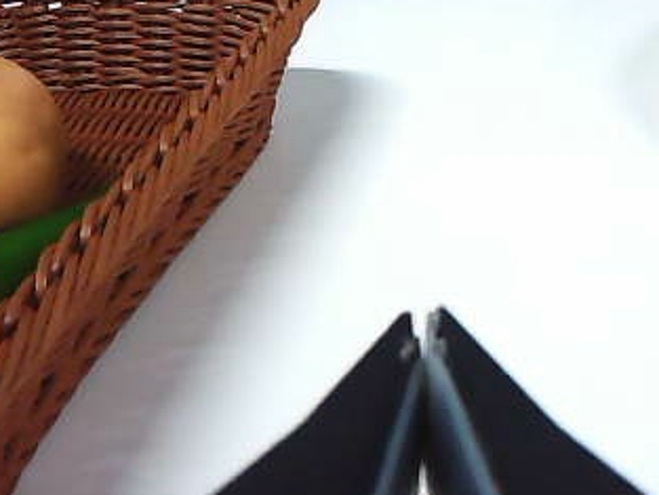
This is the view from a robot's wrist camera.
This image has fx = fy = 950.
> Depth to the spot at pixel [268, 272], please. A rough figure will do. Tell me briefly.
It's 331 millimetres away.
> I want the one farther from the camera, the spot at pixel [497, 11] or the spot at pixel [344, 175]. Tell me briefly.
That's the spot at pixel [497, 11].
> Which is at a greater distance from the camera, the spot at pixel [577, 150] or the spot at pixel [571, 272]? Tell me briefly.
The spot at pixel [577, 150] sits farther back.
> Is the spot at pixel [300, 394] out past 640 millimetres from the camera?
no
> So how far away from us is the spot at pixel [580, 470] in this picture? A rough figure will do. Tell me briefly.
Close to 88 millimetres.
